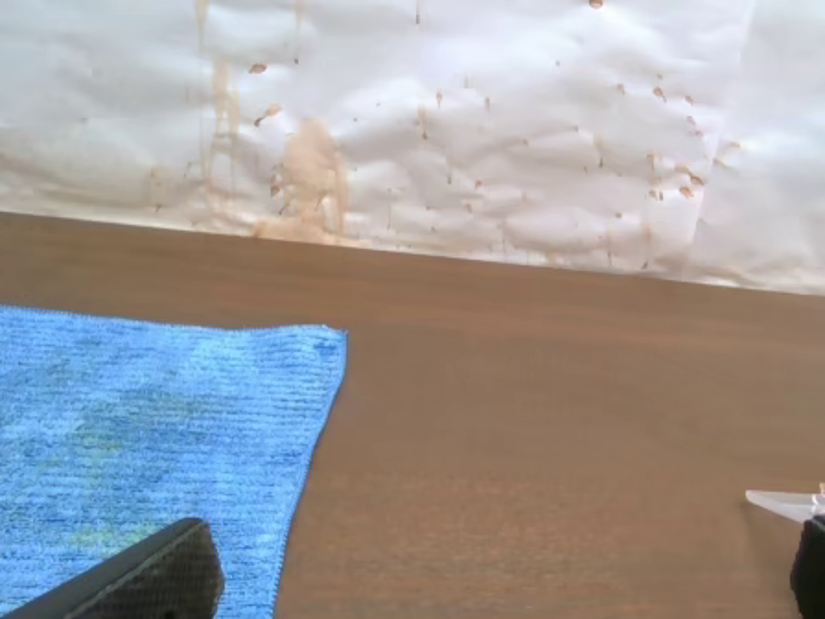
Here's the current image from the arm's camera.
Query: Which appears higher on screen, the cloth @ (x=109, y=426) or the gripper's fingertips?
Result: The cloth @ (x=109, y=426).
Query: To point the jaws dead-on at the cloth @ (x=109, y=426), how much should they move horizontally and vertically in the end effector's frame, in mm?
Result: Left 231 millimeters; down 124 millimeters.
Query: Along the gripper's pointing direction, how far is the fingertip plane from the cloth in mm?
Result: 194 millimeters.
